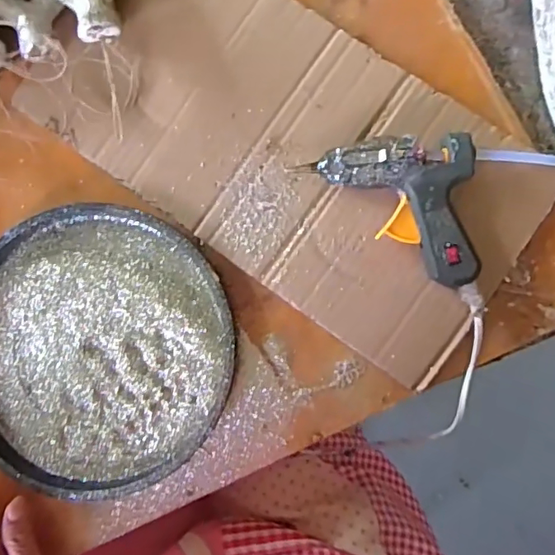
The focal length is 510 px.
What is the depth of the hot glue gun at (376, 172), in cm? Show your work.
Endpoints: (295, 167), (474, 167)
Actual size ≈ 13.6 cm
Size in pixels = 474 - 295 = 179 px
Distance = focal length × actual size / size in pixels = 510 × 13.6 / 179 = 38.7 cm
